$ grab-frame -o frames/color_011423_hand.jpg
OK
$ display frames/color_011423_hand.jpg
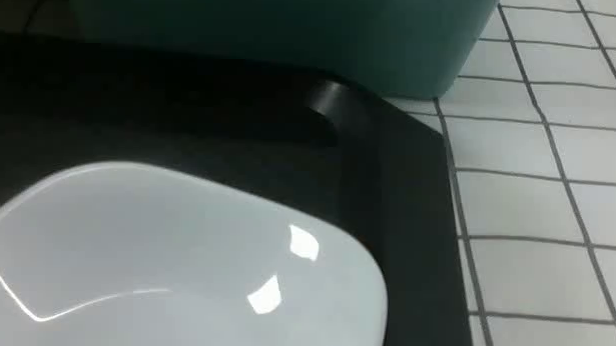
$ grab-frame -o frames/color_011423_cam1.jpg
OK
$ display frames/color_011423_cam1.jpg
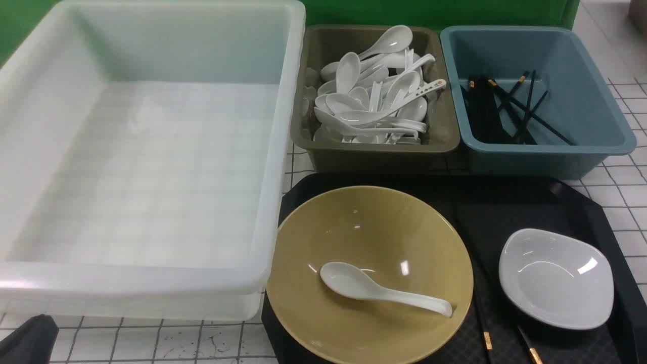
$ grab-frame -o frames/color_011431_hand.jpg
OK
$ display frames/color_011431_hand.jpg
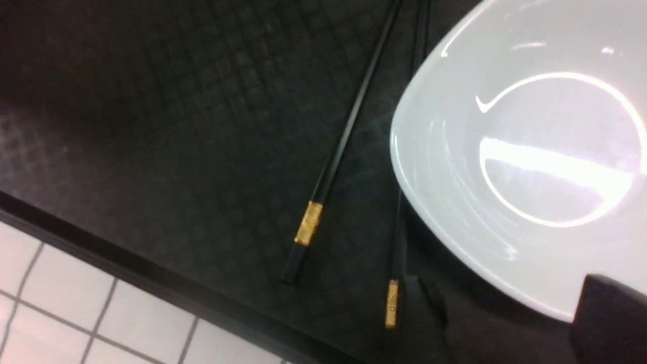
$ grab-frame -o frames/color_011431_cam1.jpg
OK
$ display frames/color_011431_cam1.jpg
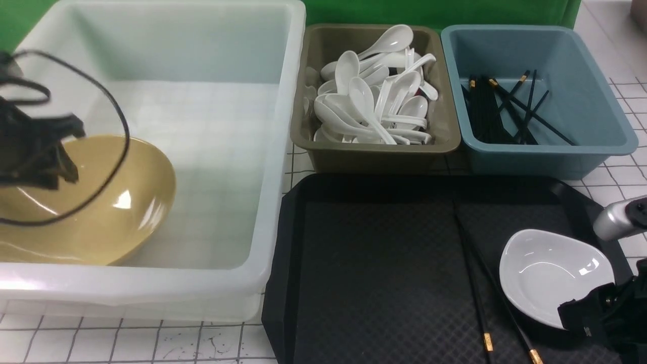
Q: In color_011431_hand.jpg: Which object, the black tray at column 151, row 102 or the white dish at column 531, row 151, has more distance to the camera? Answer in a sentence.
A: That would be the black tray.
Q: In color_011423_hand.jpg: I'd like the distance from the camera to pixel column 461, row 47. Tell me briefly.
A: 39.9 cm, roughly.
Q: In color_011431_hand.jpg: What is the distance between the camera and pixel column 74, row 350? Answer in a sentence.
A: It's roughly 23.3 cm from the lens.
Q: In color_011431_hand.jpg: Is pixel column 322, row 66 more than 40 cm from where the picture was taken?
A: no
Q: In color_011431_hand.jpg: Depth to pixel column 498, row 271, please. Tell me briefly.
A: Maybe 17.8 cm.
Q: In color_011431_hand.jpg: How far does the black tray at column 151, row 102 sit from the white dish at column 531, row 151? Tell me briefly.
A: 18.9 cm or so.
